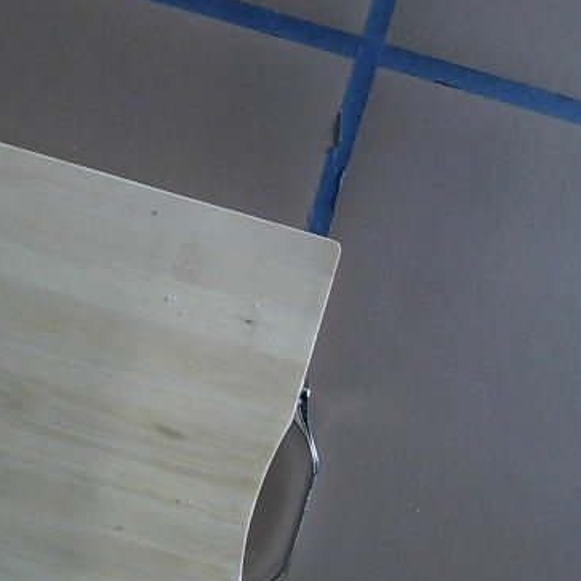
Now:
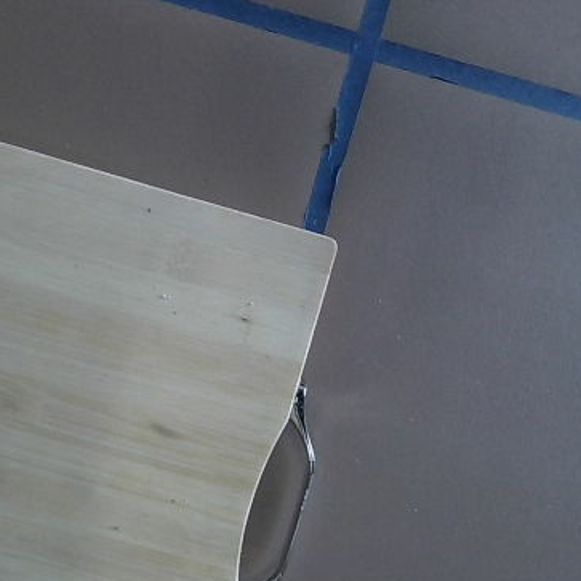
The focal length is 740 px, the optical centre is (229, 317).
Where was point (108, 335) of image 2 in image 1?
[113, 336]
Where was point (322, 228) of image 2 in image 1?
[326, 230]
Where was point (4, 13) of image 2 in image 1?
[11, 17]
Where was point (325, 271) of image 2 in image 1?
[329, 273]
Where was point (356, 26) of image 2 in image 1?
[359, 31]
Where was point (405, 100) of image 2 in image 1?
[409, 104]
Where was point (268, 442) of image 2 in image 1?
[271, 443]
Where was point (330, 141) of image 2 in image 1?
[334, 145]
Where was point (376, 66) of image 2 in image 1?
[380, 70]
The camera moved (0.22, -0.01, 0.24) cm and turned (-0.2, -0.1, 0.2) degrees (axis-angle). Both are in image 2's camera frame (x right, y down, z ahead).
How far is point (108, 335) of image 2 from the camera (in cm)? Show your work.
In image 1: (113, 336)
Lens distortion: small
With the camera's turn undone = (113, 336) rotated by (0.2, 0.1, -0.2) degrees = (114, 334)
Parallax in x = 114 - 108 = 6 px, too small to triangulate
Depth by eye ≈ 32.0 cm
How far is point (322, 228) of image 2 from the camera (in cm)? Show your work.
In image 1: (326, 230)
Lens distortion: small
With the camera's turn undone = (326, 230) rotated by (0.2, 0.1, -0.2) degrees = (327, 227)
Parallax in x = 327 - 322 = 5 px, too small to triangulate
Depth by eye ≈ 33.0 cm
